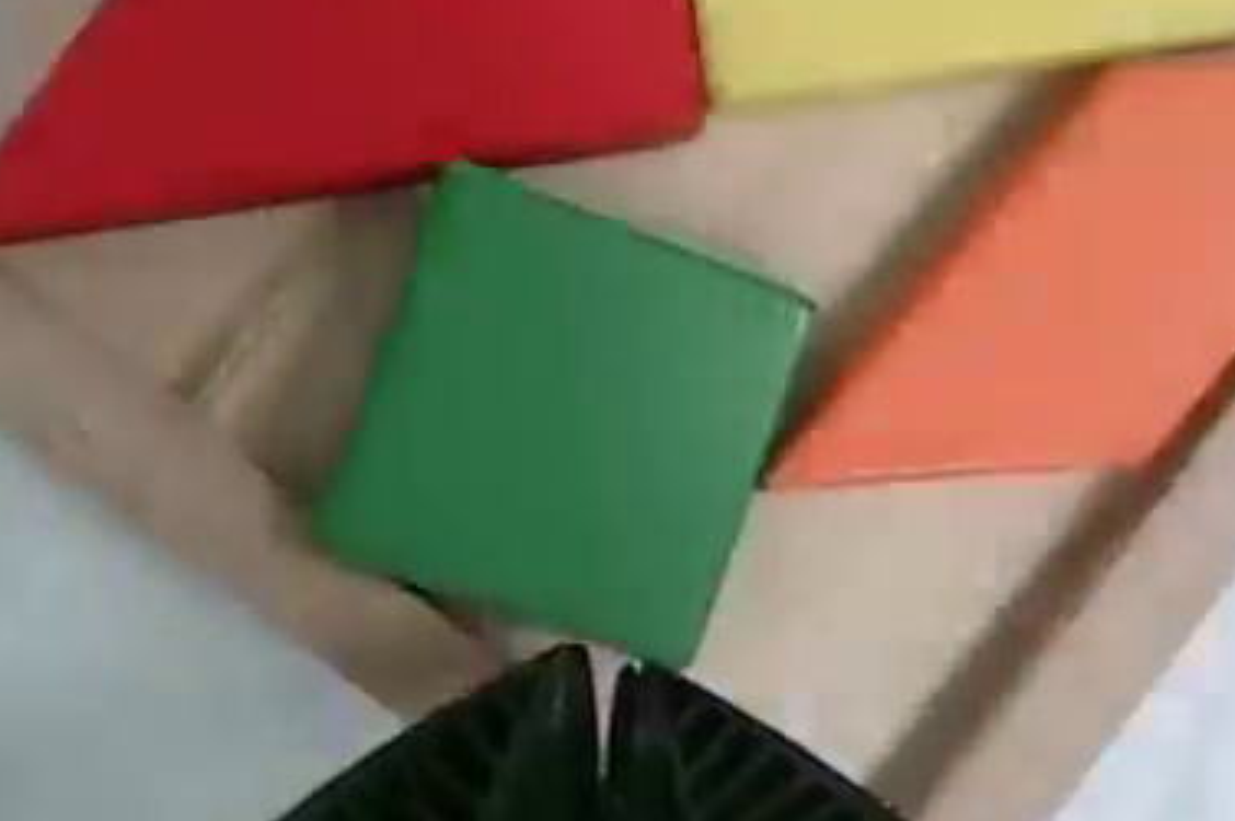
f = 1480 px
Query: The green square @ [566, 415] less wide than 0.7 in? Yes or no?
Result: No.
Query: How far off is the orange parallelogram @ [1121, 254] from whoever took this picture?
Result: It's 5.2 in away.
